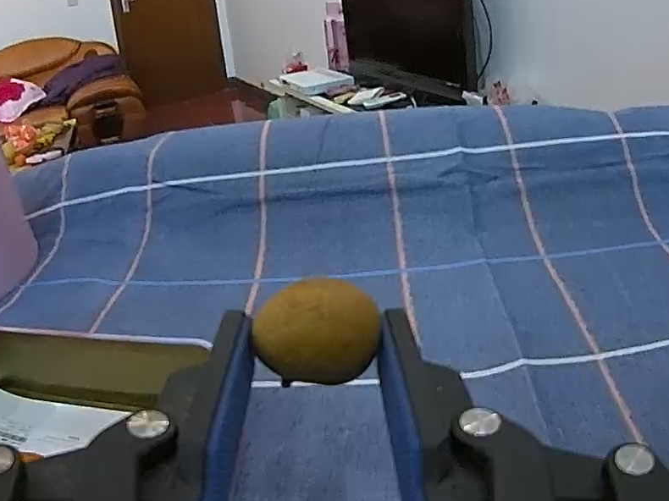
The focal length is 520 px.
Would the robot find the brown kiwi narrow enough for its fingers, which open to 1.2 cm? True or false?
Answer: false
Is the blue cloth near x=413, y=208 farther from the camera or closer to it than the brown kiwi?
Answer: farther
What vertical direction in the picture is the blue cloth near x=413, y=208 from the brown kiwi, up or down?
Answer: up
